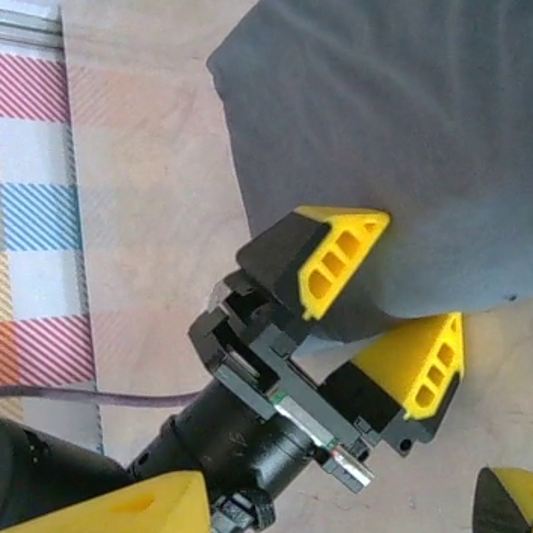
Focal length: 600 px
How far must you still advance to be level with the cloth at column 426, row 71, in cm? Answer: 18.1 cm.
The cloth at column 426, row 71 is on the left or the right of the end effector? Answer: Right.
